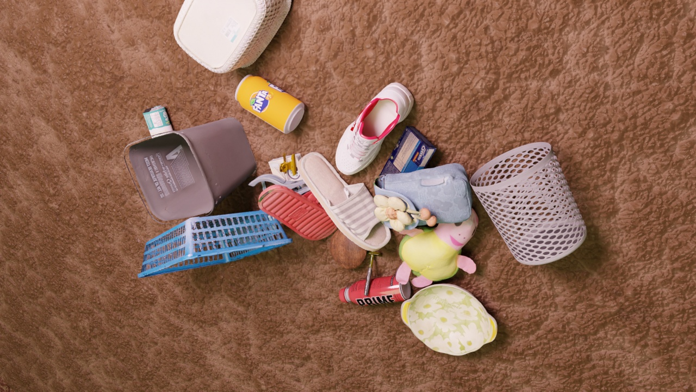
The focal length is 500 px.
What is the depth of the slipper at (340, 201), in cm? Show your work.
Edge pixels: (312, 152), (381, 248)
Physical span across the view ≈ 26.5 cm
Span in the image = sqrt((381 - 312)^2 + (248 - 152)^2) = 118 px
Distance from the camera = focal length * physical span / span in the image = 500 * 26.5 / 118 = 112.3 cm
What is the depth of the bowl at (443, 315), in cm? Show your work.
Edge pixels: (421, 289), (474, 351)
Physical span across the view ≈ 19.0 cm
Span in the image = sqrt((474 - 421)^2 + (351 - 289)^2) = 82 px
Distance from the camera = focal length * physical span / span in the image = 500 * 19.0 / 82 = 115.9 cm
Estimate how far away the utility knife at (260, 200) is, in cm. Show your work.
Edge pixels: (261, 182), (270, 220)
Physical span across the view ≈ 9.8 cm
Span in the image = sqrt((270 - 261)^2 + (220 - 182)^2) = 39 px
Distance from the camera = focal length * physical span / span in the image = 500 * 9.8 / 39 = 125.6 cm
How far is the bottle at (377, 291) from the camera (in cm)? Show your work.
Edge pixels: (339, 295), (411, 287)
Physical span across the view ≈ 17.7 cm
Span in the image = sqrt((411 - 339)^2 + (295 - 287)^2) = 72 px
Distance from the camera = focal length * physical span / span in the image = 500 * 17.7 / 72 = 122.9 cm
